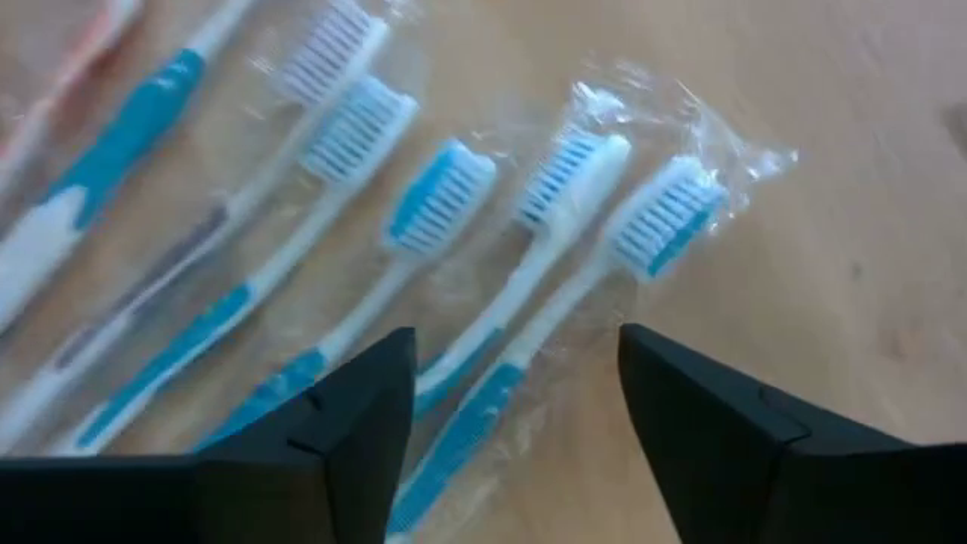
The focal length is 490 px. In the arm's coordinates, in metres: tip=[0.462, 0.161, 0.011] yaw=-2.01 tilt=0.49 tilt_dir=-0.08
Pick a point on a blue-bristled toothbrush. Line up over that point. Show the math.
Blue-bristled toothbrush: pixel (444, 197)
Going straight down, the gripper lands at: (532, 346)
Offset right in the image ≈ -0.022 m
Offset up in the image ≈ 0.037 m
Image right, in the arm's axes = (cos(yaw), sin(yaw)) = (cos(-2.01), sin(-2.01)) = (-0.425, -0.905)
Image up, in the arm's axes = (-sin(yaw), cos(yaw)) = (0.905, -0.425)
Move = offset right × image right + offset up × image up = -0.022 × (-0.425, -0.905) + 0.037 × (0.905, -0.425) = (0.043, 0.004) m
Goal = tip + move = (0.462, 0.161) + (0.043, 0.004) = (0.505, 0.165) m
Distance to move = √(0.043² + 0.004²) = 0.043 m
Lined up before the move (within 0.02 m)? 0.043 ≥ 0.02, so no
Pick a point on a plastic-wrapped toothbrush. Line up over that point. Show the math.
Plastic-wrapped toothbrush: pixel (348, 38)
Going straight down, the gripper lands at: (532, 346)
Offset right in the image ≈ -0.049 m
Offset up in the image ≈ 0.082 m
Image right, in the arm's axes = (cos(yaw), sin(yaw)) = (cos(-2.01), sin(-2.01)) = (-0.425, -0.905)
Image up, in the arm's axes = (-sin(yaw), cos(yaw)) = (0.905, -0.425)
Move = offset right × image right + offset up × image up = -0.049 × (-0.425, -0.905) + 0.082 × (0.905, -0.425) = (0.095, 0.009) m
Goal = tip + move = (0.462, 0.161) + (0.095, 0.009) = (0.557, 0.170) m
Distance to move = √(0.095² + 0.009²) = 0.095 m
Lined up before the move (within 0.02 m)? 0.095 ≥ 0.02, so no
